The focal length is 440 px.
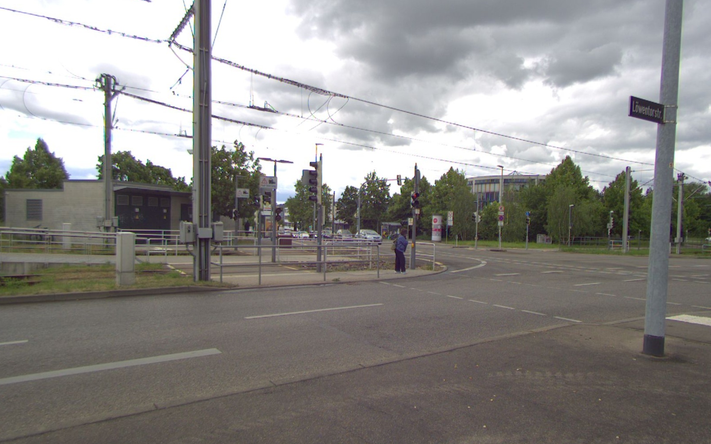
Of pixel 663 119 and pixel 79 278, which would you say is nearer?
pixel 663 119

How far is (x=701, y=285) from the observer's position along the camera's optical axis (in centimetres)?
1290

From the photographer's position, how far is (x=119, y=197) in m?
26.9

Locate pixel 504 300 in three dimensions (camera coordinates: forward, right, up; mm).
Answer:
(9402, 3160, -1607)

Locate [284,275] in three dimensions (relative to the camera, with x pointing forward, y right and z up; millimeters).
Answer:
(12825, -2094, -1501)

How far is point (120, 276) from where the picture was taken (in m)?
9.92

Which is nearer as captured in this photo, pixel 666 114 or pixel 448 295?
pixel 666 114

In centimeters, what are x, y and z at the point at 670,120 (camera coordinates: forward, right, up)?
(504, 350, 108)

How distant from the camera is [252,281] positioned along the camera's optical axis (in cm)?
1112

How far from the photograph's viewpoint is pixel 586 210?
60.0 metres

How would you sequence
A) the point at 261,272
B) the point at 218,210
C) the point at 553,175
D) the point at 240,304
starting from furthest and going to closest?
the point at 553,175 > the point at 218,210 > the point at 261,272 > the point at 240,304

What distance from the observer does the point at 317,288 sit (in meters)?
10.4

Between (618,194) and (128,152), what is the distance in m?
67.9

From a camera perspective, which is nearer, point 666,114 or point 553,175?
point 666,114

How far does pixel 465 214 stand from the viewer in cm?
6246

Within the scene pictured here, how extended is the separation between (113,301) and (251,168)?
25.4 meters

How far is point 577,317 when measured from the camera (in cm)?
763

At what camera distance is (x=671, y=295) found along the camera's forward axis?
10825 millimetres

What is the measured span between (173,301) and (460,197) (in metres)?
57.0

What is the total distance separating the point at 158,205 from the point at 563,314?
2849 cm

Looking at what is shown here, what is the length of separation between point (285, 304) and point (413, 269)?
7862 mm

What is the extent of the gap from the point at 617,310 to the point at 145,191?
28.1 metres

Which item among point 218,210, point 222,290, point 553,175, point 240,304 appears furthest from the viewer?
point 553,175
